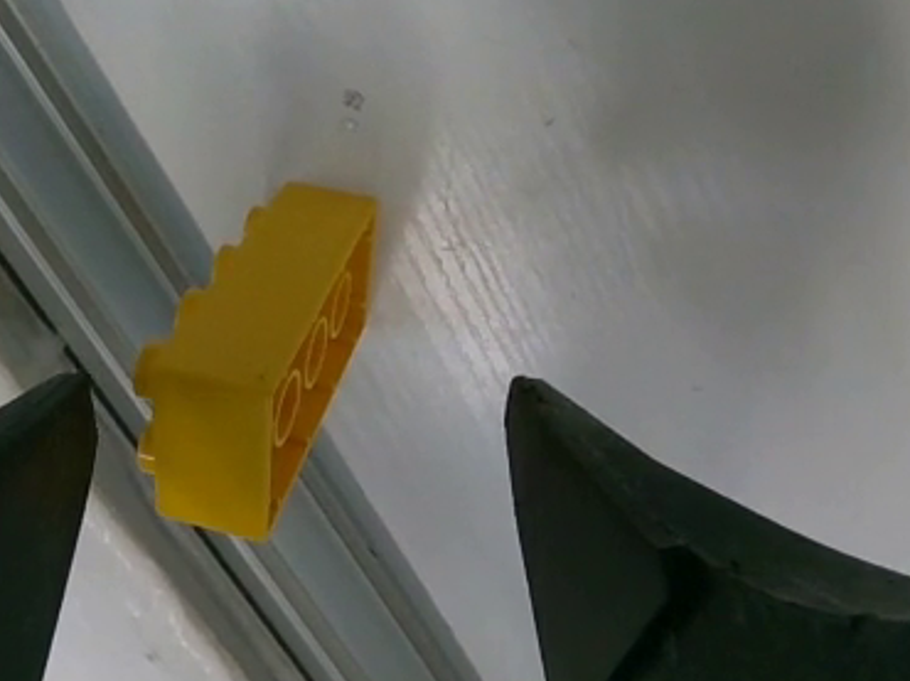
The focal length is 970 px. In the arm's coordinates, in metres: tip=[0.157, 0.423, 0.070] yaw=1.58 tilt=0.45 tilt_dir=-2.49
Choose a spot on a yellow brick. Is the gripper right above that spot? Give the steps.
Yellow brick: pixel (259, 357)
Spot straight below the gripper: (295, 397)
Offset right in the image ≈ -0.006 m
Offset up in the image ≈ 0.006 m
Image right, in the arm's axes = (cos(yaw), sin(yaw)) = (cos(1.58), sin(1.58)) = (-0.009, 1.000)
Image up, in the arm's axes = (-sin(yaw), cos(yaw)) = (-1.000, -0.009)
Move = offset right × image right + offset up × image up = -0.006 × (-0.009, 1.000) + 0.006 × (-1.000, -0.009) = (-0.006, -0.006) m
Target = tip + move = (0.157, 0.423) + (-0.006, -0.006) = (0.151, 0.417) m
Distance to move = √((-0.006)² + (-0.006)²) = 0.008 m
Lined up (within 0.02 m)? 0.008 < 0.02, so yes
